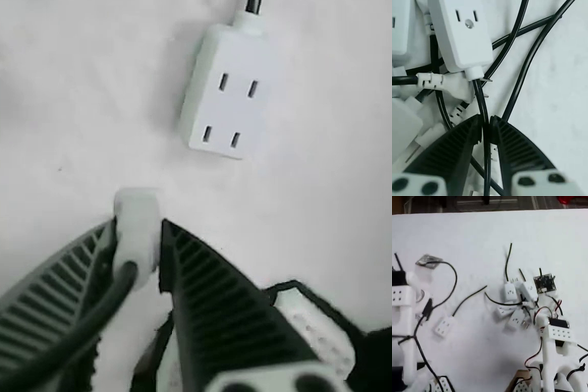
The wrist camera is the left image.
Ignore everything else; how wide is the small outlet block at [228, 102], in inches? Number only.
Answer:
1.2
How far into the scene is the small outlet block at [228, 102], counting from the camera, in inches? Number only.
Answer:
7.2
